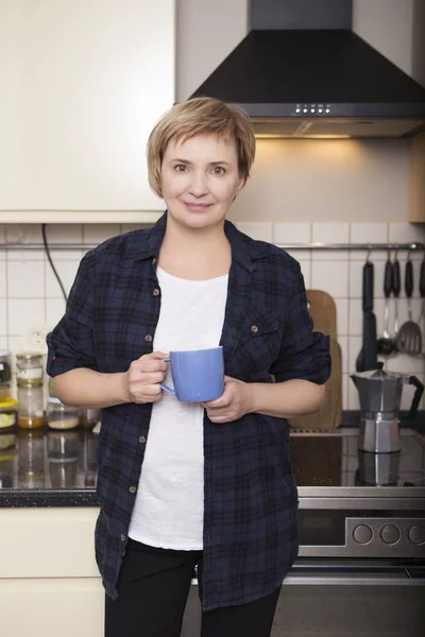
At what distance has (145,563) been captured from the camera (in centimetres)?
119

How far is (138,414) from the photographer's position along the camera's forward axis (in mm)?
1200

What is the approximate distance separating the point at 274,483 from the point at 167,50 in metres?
1.10

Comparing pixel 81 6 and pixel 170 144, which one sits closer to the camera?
pixel 170 144

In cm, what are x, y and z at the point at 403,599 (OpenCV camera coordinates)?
(42, 62, 172)

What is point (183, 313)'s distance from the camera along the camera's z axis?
119 cm

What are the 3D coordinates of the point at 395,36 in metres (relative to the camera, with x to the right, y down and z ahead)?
(0.52, -0.80, 2.21)

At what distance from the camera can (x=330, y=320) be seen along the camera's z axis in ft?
7.60

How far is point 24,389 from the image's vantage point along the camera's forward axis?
87.1 inches

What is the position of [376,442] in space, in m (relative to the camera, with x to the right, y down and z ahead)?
(0.43, 0.32, 2.05)

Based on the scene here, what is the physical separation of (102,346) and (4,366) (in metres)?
1.05

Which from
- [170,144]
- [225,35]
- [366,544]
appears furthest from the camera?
[225,35]

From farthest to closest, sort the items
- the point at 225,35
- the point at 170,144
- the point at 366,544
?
the point at 225,35 > the point at 366,544 > the point at 170,144

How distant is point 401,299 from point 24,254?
112cm

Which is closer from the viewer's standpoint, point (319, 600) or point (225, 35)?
point (319, 600)

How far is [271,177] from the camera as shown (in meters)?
2.30

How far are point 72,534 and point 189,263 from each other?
29.4 inches

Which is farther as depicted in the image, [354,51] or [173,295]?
[354,51]

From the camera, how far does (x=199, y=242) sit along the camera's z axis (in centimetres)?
124

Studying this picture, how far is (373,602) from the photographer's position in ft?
5.65

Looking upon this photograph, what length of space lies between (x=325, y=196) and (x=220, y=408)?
4.32 ft

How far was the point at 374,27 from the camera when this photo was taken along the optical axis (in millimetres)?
2205

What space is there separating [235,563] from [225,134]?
0.65 meters
